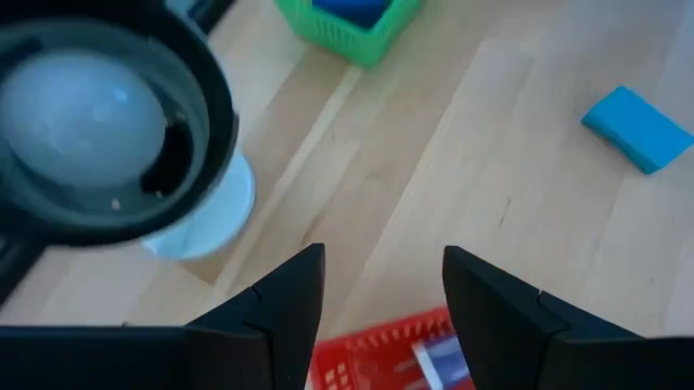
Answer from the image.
[request] Horizontal and vertical move so the jaws point at the light-blue plug block at x=622, y=118? Use cm.
[reply] 18.9 centimeters right, then 2.4 centimeters up.
[request] By how much, and which way, is the green basket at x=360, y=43 off to the side of the gripper? Use cm.
[reply] 0.3 centimeters left.
[request] Which direction, up or down in its own view, must the hand go to point right at the green basket?
[reply] Up.
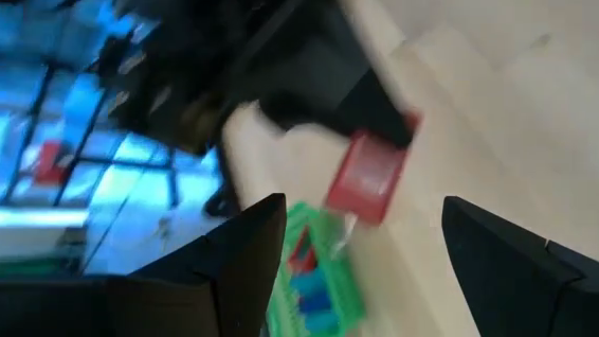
[request] Horizontal and vertical move so the jaws point at the green basket at x=284, y=319? Use cm.
[reply] 6.9 centimeters left, then 28.2 centimeters down.
